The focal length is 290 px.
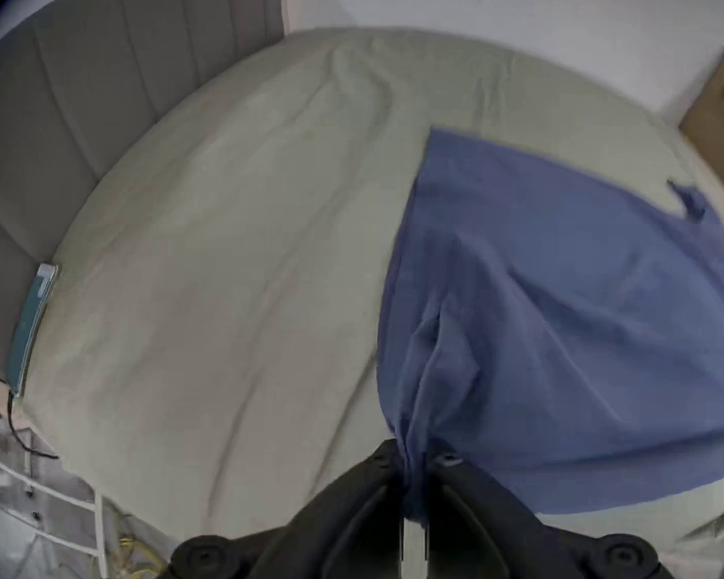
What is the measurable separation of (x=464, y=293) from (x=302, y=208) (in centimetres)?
14.3

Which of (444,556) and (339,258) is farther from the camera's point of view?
(339,258)

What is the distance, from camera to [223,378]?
163 mm

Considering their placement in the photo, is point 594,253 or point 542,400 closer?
point 542,400

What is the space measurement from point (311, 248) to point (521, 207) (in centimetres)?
16.8

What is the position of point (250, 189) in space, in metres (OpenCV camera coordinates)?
(-0.104, -0.092, 0.249)

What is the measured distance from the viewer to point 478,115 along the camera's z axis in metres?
0.316

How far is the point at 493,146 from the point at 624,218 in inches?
5.94

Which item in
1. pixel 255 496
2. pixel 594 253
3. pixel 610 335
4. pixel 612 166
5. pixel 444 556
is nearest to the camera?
pixel 444 556

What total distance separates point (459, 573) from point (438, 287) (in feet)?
0.499

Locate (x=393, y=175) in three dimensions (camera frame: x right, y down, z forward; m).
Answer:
(0.025, -0.102, 0.246)

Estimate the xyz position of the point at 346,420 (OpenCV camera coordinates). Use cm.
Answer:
(-1.0, 7.0, 14.5)

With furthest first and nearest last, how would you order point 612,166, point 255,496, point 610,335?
point 612,166
point 610,335
point 255,496

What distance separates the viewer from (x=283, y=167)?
26.3 centimetres

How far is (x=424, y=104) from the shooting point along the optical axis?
32.7 cm

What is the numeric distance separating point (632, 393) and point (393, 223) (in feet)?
0.699

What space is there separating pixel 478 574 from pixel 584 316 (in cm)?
17.6

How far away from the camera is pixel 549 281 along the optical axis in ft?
0.563

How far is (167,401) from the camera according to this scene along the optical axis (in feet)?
0.514

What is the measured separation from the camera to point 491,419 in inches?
5.23

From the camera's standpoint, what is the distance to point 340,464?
13.3cm

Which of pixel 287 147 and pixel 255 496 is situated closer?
pixel 255 496

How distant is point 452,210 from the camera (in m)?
0.212
